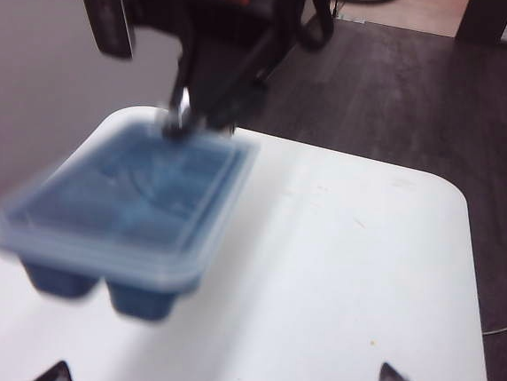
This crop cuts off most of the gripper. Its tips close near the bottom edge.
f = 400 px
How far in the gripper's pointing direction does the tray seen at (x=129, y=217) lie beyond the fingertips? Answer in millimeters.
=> 78 mm
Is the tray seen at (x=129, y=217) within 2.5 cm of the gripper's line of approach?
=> Nope
